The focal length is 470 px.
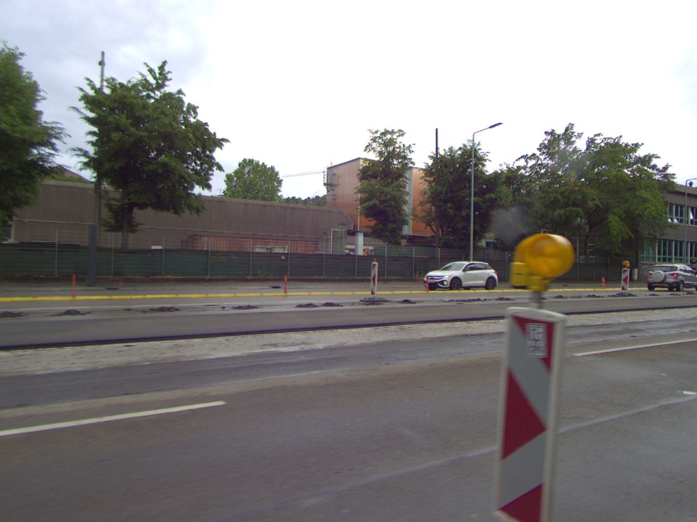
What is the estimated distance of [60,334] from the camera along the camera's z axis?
7.85 meters

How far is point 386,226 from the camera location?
35.1m

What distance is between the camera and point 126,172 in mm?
23444

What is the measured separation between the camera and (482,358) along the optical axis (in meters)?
7.42

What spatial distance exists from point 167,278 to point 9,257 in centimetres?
715

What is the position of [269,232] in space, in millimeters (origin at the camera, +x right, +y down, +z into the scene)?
(-8449, -2892, 50061)

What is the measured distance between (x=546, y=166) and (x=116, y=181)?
37.1m

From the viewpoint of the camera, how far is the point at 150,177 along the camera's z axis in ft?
82.4

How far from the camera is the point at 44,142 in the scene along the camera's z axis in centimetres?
2115

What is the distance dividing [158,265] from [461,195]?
74.4 feet

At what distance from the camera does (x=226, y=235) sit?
41608mm

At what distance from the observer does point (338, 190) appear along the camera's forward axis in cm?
5979

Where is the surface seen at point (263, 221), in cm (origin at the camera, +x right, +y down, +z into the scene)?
(-904, -398, 4964)

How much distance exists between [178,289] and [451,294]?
35.1 feet

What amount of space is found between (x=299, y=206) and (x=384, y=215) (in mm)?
18793

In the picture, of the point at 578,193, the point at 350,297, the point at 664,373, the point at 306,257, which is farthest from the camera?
the point at 578,193

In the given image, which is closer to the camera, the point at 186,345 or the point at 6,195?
the point at 186,345

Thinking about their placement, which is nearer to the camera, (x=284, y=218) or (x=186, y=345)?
(x=186, y=345)

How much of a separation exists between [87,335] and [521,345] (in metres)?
7.75

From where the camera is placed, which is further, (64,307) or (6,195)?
(6,195)

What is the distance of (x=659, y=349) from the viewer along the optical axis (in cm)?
865

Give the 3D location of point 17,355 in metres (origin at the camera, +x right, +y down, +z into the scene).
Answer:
(-4.91, 1.35, 6.74)

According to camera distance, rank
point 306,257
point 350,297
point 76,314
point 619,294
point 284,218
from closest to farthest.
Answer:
point 76,314 → point 350,297 → point 619,294 → point 306,257 → point 284,218
